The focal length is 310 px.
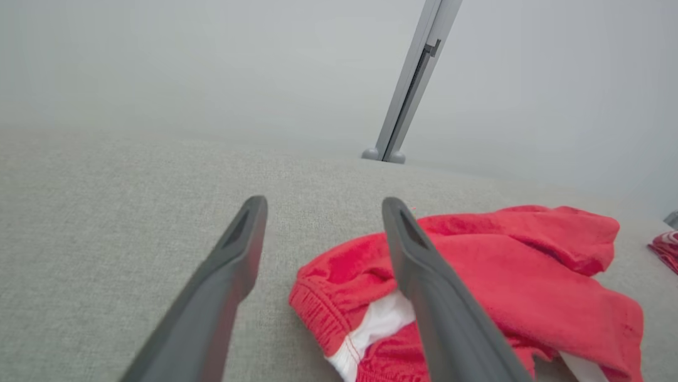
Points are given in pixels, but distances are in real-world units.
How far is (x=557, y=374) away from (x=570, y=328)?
2.31 inches

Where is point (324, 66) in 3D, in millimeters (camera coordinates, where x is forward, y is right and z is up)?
(628, -29, 258)

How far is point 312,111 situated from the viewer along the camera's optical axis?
68.3cm

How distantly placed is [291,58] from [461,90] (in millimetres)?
381

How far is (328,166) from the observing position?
40.4 centimetres

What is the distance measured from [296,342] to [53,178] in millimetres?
278

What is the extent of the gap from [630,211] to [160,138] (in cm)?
70.5

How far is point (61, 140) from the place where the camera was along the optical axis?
1.121 ft

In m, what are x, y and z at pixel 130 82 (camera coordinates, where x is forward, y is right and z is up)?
(0.613, -0.429, 0.223)

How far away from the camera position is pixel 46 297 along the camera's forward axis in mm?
192

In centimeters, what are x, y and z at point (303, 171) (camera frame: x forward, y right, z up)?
(37.8, -4.3, 2.4)

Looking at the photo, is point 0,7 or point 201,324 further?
point 0,7

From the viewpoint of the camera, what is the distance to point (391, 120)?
2.349 feet

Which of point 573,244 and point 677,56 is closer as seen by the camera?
point 573,244

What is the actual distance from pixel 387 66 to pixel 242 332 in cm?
58.8

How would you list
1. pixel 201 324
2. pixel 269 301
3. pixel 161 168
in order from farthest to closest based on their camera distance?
1. pixel 161 168
2. pixel 269 301
3. pixel 201 324

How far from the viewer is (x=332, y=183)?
369 mm

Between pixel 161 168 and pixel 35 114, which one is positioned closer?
pixel 161 168

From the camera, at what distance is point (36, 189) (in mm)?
264

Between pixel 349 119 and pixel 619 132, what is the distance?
2.334 ft

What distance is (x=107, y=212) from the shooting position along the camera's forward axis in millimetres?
258

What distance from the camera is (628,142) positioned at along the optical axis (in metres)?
0.80

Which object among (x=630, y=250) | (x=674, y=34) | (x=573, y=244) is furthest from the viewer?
(x=674, y=34)
